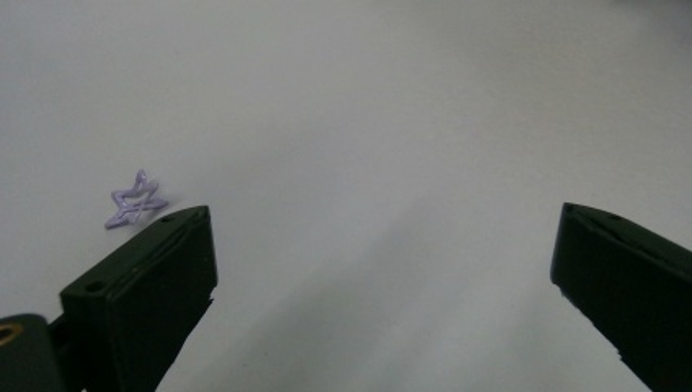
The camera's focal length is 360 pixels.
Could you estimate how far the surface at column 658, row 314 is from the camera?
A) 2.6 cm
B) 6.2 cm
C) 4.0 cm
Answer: B)
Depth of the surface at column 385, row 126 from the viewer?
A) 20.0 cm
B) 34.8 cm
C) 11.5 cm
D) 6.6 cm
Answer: A)
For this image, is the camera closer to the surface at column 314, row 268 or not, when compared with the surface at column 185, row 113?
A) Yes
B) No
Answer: A)
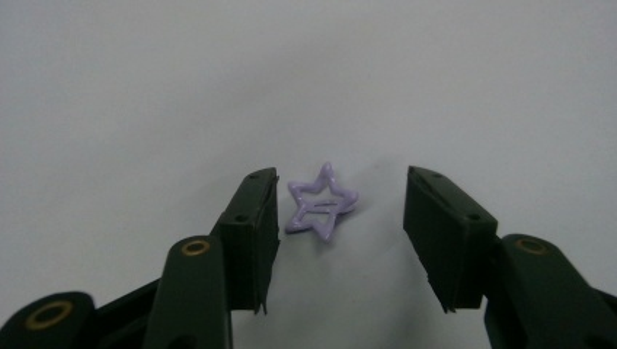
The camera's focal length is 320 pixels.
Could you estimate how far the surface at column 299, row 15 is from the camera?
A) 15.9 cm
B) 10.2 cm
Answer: A)
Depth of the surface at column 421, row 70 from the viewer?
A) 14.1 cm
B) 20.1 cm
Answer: A)
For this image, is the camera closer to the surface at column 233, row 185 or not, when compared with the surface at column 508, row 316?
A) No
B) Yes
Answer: A)
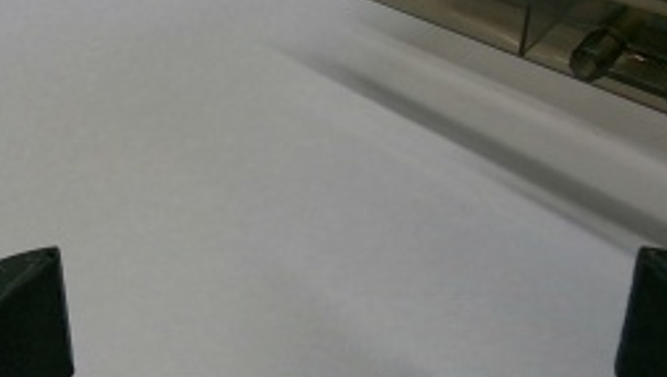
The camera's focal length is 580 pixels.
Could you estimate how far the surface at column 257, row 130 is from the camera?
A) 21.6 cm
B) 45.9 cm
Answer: A)
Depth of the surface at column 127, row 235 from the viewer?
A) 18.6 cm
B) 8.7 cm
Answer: A)
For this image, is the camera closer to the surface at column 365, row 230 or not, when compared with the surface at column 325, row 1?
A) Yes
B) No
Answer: A)
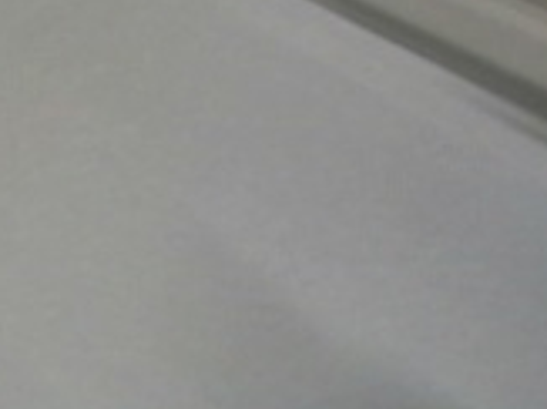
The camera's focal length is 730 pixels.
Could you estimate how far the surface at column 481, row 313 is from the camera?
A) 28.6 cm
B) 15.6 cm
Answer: B)
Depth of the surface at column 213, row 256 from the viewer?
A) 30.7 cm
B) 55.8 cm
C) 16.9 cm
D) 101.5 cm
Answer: C)
